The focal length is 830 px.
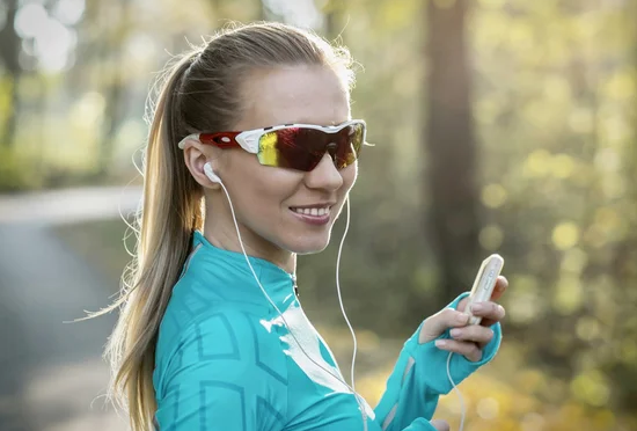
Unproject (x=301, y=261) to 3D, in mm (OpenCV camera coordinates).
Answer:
(-299, 815, 14801)

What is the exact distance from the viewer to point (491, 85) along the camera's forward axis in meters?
17.5

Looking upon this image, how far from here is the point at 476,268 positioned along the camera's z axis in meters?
11.3

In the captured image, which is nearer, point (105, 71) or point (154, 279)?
point (154, 279)

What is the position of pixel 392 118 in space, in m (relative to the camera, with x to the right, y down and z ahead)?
(1.55, -2.03, 17.44)

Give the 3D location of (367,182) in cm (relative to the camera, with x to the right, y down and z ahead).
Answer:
(97, -65, 1629)

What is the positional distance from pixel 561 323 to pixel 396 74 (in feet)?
23.2

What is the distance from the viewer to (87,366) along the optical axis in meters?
8.29

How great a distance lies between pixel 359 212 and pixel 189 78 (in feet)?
45.6

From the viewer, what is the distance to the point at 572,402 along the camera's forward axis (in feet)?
29.9

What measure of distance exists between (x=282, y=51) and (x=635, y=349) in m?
10.3

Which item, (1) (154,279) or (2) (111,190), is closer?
(1) (154,279)

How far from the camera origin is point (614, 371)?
1056 cm

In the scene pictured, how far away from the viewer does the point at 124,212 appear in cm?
2517

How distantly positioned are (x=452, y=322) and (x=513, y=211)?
475 inches

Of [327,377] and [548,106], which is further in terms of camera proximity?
[548,106]

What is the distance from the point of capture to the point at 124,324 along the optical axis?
237 cm

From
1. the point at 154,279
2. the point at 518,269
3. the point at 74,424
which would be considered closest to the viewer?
the point at 154,279

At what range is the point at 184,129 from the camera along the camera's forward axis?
2.34 metres

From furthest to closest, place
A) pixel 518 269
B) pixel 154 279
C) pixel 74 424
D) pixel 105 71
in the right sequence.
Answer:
pixel 105 71, pixel 518 269, pixel 74 424, pixel 154 279

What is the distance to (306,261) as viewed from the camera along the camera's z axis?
15.0 metres

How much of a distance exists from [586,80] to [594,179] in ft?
18.2

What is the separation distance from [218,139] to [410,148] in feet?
55.2
